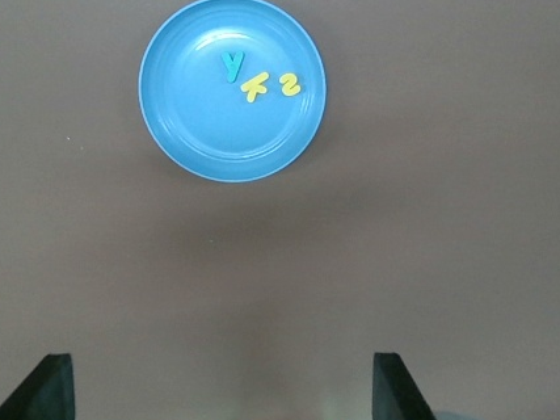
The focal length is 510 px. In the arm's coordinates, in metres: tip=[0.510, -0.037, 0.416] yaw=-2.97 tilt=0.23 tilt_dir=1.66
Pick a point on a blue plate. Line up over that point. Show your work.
Blue plate: pixel (231, 74)
Spot straight below the gripper: (253, 111)
Error right in the image ≈ -0.022 m
Error up in the image ≈ 0.041 m
Image right, in the arm's axes = (cos(yaw), sin(yaw)) = (cos(-2.97), sin(-2.97)) = (-0.985, -0.171)
Image up, in the arm's axes = (-sin(yaw), cos(yaw)) = (0.171, -0.985)
Move = error right * image right + error up * image up = -0.022 * (-0.985, -0.171) + 0.041 * (0.171, -0.985) = (0.029, -0.037) m
Target = tip + move = (0.510, -0.037) + (0.029, -0.037) = (0.539, -0.074) m
Distance to move = sqrt(0.029^2 + (-0.037)^2) = 0.047 m
Lined up before moving (within 0.02 m)? 0.047 >= 0.02, so no
